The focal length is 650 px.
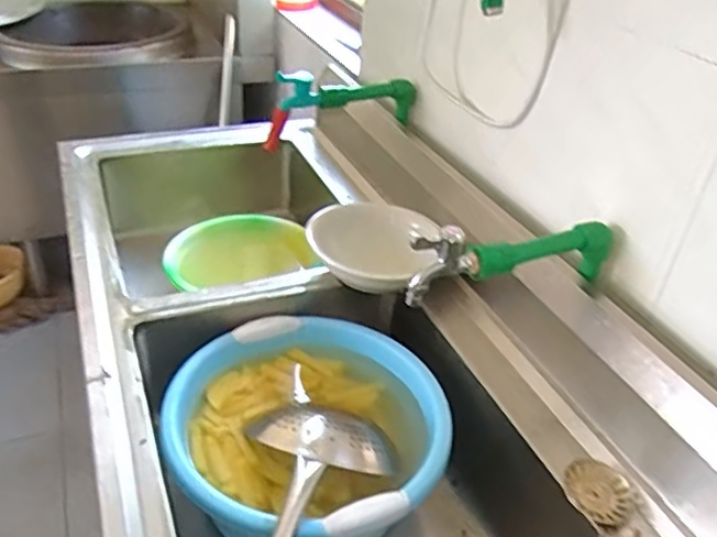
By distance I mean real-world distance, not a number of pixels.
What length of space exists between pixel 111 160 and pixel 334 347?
2.125ft

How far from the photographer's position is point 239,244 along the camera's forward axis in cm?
128.4

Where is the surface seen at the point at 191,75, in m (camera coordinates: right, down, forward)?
(-0.439, -0.509, 1.727)

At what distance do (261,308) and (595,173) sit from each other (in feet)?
1.60

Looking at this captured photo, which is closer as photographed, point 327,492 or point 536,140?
point 327,492

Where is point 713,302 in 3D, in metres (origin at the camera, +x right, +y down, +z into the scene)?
(0.366, 0.035, 0.676)

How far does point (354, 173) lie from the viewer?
127.9 cm

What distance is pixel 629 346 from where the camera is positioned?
708mm

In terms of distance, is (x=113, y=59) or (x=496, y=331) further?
(x=113, y=59)

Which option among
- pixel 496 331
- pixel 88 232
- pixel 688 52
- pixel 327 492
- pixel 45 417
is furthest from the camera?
pixel 45 417

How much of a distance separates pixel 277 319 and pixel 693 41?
24.37 inches

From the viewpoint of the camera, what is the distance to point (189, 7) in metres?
2.12

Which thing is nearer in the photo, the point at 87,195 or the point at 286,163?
the point at 87,195

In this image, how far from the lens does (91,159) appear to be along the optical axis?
125.5cm

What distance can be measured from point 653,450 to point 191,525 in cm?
56.3

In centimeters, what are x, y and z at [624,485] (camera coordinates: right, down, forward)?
(28.2, 23.1, 69.7)

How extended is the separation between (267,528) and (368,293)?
0.40 meters

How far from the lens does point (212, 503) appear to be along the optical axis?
69.0cm

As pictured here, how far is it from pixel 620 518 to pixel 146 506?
1.584ft

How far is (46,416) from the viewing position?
63.99 inches

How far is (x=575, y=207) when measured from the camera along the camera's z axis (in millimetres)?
833

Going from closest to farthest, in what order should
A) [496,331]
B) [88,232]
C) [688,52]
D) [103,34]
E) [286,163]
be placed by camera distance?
[688,52], [496,331], [88,232], [286,163], [103,34]

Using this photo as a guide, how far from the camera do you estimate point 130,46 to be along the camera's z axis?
1760 millimetres
